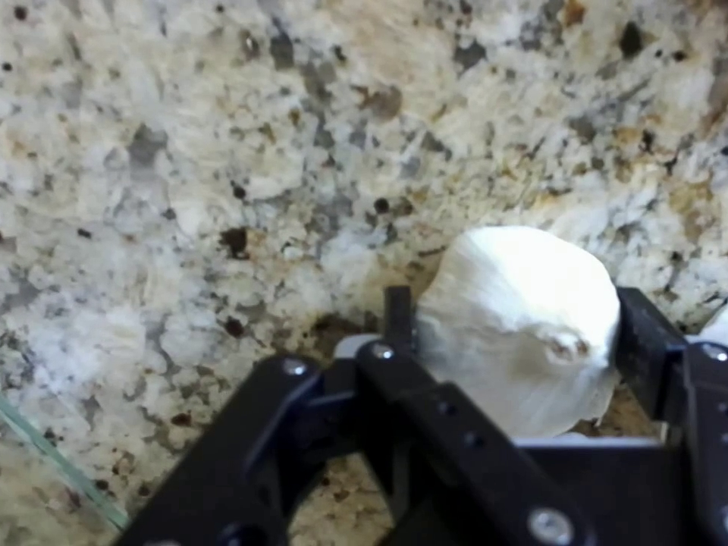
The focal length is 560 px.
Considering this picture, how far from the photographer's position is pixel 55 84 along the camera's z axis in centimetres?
16.4

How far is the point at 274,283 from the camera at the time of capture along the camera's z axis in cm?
17.7

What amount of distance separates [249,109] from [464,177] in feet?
0.212

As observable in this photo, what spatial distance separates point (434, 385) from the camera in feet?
0.339

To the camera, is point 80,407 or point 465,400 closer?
point 465,400

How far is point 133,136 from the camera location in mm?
167

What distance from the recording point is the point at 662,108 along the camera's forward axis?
5.98 inches

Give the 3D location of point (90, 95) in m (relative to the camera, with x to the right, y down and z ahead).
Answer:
(-0.076, -0.050, 0.164)

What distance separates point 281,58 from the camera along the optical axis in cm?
15.7

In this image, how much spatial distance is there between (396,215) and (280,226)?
0.116ft

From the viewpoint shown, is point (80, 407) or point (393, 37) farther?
point (80, 407)

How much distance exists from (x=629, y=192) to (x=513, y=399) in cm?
7.4

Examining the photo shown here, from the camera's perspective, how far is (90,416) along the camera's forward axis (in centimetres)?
19.7

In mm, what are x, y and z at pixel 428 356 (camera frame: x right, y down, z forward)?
(17, 22, 145)

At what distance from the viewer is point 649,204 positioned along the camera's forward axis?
0.526 feet

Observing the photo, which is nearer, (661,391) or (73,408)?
(661,391)

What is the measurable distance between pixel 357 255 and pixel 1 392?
0.128m

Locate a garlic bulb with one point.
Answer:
(519, 334)
